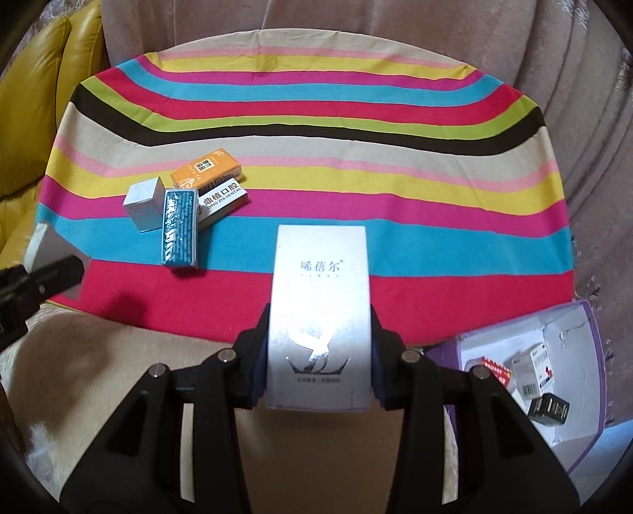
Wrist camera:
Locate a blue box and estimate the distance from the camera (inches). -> (179, 227), 7.0 in
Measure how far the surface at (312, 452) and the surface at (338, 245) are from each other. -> 5.6 in.
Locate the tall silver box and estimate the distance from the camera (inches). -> (320, 300), 3.9 in
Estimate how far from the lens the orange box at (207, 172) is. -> 9.3 in.
